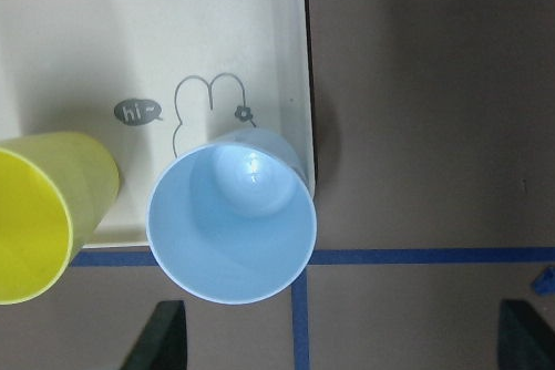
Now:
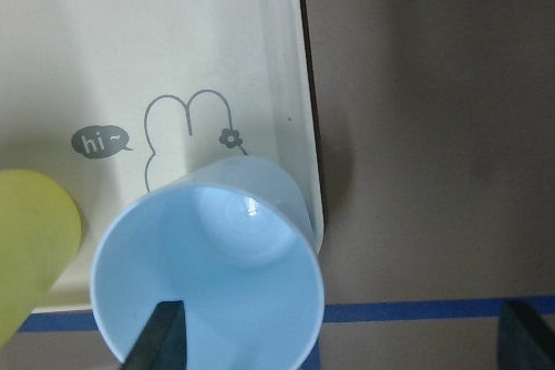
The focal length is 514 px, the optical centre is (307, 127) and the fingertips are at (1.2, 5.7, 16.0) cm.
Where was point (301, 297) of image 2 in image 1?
[296, 236]
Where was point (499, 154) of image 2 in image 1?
[460, 134]
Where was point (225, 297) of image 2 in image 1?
[236, 237]
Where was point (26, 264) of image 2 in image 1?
[86, 204]
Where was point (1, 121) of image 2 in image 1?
[56, 91]
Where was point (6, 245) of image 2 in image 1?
[73, 188]
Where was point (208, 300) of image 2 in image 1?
[224, 238]
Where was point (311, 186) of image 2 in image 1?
[307, 155]
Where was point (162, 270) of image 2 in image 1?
[191, 214]
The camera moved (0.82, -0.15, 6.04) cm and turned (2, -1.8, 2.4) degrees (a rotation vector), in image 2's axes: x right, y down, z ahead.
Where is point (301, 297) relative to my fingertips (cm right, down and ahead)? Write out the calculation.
Same point in image 1: (296, 236)
Lens distortion: small
Without the rotation = (296, 236) rotated by (-2, 1.8, -2.4) degrees = (317, 255)
Parallax in y = 255 - 297 = -42 px
Pixels from centre = 255 - 127 = 128 px
Depth = (focal length * move down - pixels from centre * move ahead) / parallax = (514 * (-0.15) - 128 * 6.04) / (-42) = (-77.1 - 773.12) / (-42) = -850.22 / (-42) = 20.2 cm
Right of the camera = (x - centre x) * depth / focal length = (301 - 307) * 20.2 / 514 = -0.2 cm
Down from the camera = (y - centre y) * depth / focal length = (297 - 127) * 20.2 / 514 = 6.7 cm
From the fingertips = (right, down, depth) - fingertips = (-0.2, 6.7, 20.2) - (1.2, 5.7, 16.0) = (-1.4, 1.0, 4.2) cm
Would closing now pinch that exact spot? no
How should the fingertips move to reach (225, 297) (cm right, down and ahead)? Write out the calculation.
Same point in image 1: (236, 237)
Lens distortion: small
Without the rotation = (236, 237) rotated by (-2, 1.8, -2.4) degrees = (257, 258)
Parallax in y = 258 - 297 = -39 px
Pixels from centre = 258 - 127 = 131 px
Depth = (focal length * move down - pixels from centre * move ahead) / parallax = (514 * (-0.15) - 131 * 6.04) / (-39) = (-77.1 - 791.24) / (-39) = -868.34 / (-39) = 22.3 cm
Right of the camera = (x - centre x) * depth / focal length = (225 - 307) * 22.3 / 514 = -3.6 cm
Down from the camera = (y - centre y) * depth / focal length = (297 - 127) * 22.3 / 514 = 7.4 cm
From the fingertips = (right, down, depth) - fingertips = (-3.6, 7.4, 22.3) - (1.2, 5.7, 16.0) = (-4.8, 1.7, 6.3) cm
Would closing now pinch that exact spot? no
